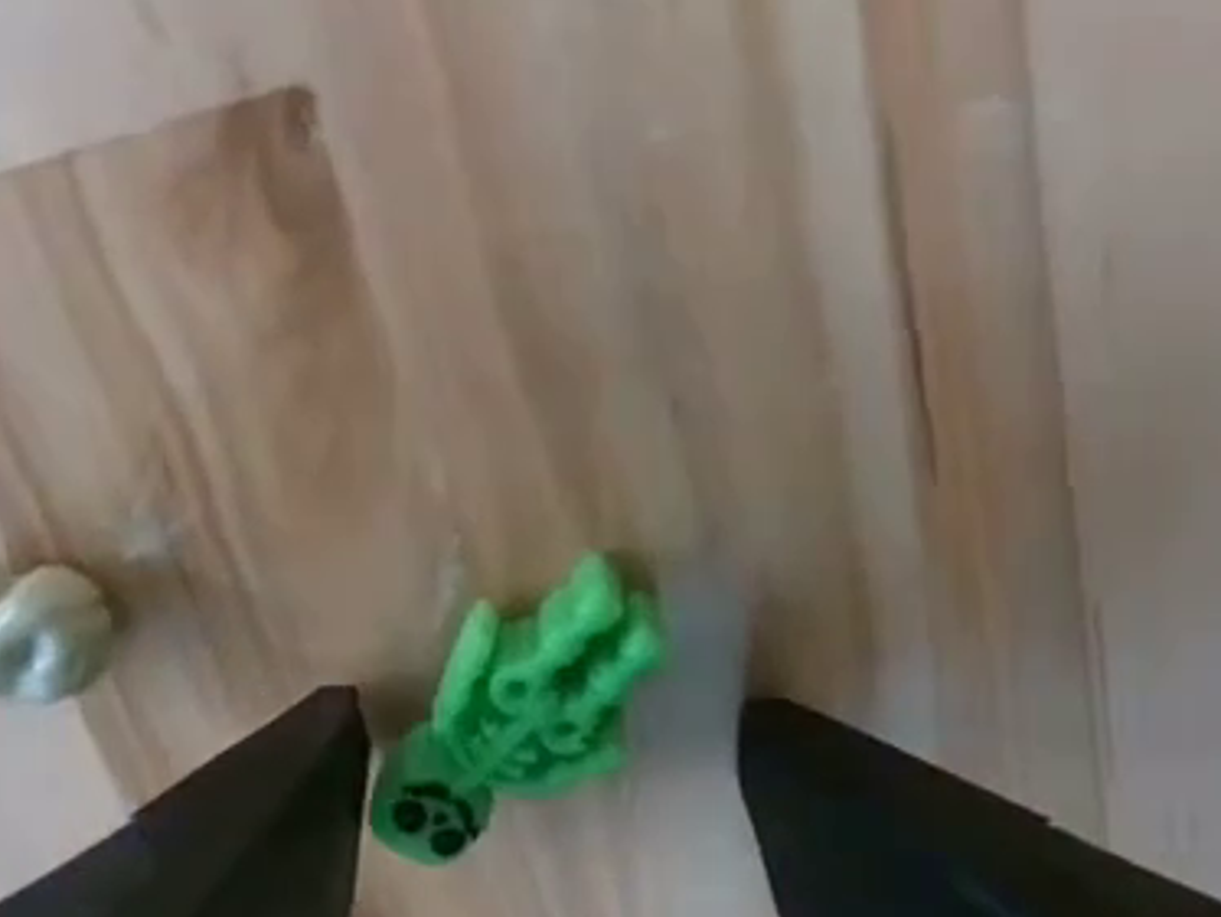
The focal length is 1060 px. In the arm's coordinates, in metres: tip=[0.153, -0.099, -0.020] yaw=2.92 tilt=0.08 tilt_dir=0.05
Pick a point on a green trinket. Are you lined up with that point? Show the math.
Green trinket: at (520, 699)
Going straight down, the gripper lands at: (581, 744)
Gap right in the image ~ -0.006 m
Gap up in the image ~ 0.009 m
Image right, in the arm's axes = (cos(yaw), sin(yaw)) = (cos(2.92), sin(2.92)) = (-0.976, 0.220)
Image up, in the arm's axes = (-sin(yaw), cos(yaw)) = (-0.220, -0.976)
Move = gap right * image right + gap up * image up = -0.006 * (-0.976, 0.220) + 0.009 * (-0.220, -0.976) = (0.004, -0.010) m
Target = tip + move = (0.153, -0.099) + (0.004, -0.010) = (0.157, -0.109) m
Length of the move = sqrt(0.004**2 + (-0.010)**2) = 0.011 m
Lined up (within 0.02 m)? 0.011 < 0.02, so yes
